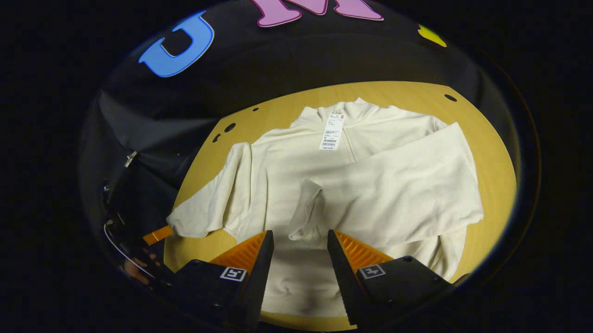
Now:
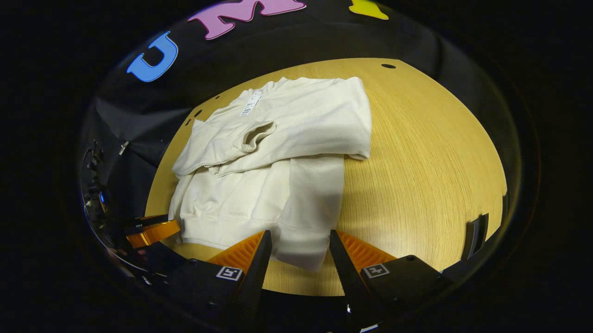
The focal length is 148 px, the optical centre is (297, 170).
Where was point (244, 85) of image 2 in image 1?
[295, 97]
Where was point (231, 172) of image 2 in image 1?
hidden
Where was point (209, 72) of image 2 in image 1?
[250, 75]
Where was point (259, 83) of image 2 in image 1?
[320, 99]
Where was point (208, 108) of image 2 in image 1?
[246, 123]
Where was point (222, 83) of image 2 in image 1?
[264, 91]
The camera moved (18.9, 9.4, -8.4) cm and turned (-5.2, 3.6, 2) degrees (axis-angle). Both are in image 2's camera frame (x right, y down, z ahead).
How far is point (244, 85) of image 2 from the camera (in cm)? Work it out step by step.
Same point in image 1: (295, 97)
Lens distortion: too large to triangulate
Estimated depth ~ 53.3 cm
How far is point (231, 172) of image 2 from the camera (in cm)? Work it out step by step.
Same point in image 1: hidden, so can't triangulate
Estimated depth ~ 25.7 cm
